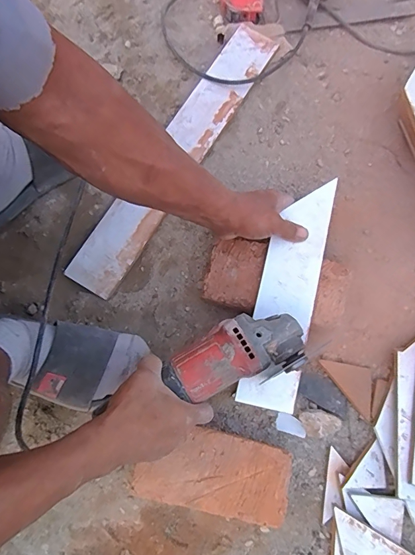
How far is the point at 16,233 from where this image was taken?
1.930 ft

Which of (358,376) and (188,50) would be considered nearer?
(358,376)

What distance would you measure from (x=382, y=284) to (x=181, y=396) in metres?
0.342

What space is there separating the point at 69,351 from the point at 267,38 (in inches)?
23.29

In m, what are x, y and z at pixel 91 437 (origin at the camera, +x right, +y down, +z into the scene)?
(-0.100, 0.139, 0.322)

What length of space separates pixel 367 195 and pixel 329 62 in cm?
25.4

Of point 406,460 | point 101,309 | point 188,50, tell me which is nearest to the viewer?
point 406,460

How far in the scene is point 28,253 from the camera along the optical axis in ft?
1.910

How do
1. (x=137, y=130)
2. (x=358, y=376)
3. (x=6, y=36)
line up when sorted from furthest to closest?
(x=358, y=376), (x=137, y=130), (x=6, y=36)

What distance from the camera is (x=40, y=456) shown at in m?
0.304

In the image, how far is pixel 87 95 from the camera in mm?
338

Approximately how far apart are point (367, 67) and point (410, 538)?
28.00 inches

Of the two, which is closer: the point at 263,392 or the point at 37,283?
the point at 263,392

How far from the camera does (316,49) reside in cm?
69.3

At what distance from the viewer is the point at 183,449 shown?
44.4cm

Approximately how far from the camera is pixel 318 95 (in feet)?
2.154

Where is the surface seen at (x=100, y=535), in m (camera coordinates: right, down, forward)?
(-0.136, 0.329, 0.461)

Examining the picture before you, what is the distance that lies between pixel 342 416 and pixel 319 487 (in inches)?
3.74

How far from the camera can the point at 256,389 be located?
46.0cm

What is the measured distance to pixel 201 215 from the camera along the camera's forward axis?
45.5cm

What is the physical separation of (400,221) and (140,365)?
44.4cm

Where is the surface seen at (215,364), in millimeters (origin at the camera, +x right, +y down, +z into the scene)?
(9, 94, 400)

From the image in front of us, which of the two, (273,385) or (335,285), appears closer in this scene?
(273,385)
